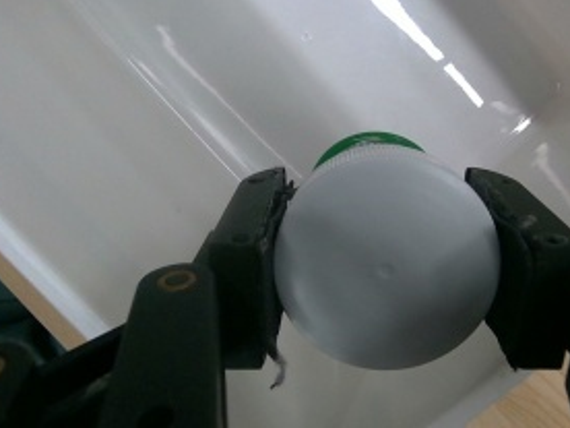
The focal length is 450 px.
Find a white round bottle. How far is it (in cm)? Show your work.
Location: (385, 242)
Opposite edges: (281, 225), (496, 292)
Apparent size = √((496 − 281)² + (292 − 225)²) = 225 px
Real size ≈ 4.1 cm
Depth = focal length × real size ÷ apparent size = 450 × 4.1 ÷ 225 = 8.2 cm
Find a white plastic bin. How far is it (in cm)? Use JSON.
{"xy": [160, 46], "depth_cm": 22.3}
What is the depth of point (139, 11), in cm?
22.1
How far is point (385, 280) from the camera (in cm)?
8.1
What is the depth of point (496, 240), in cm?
8.1
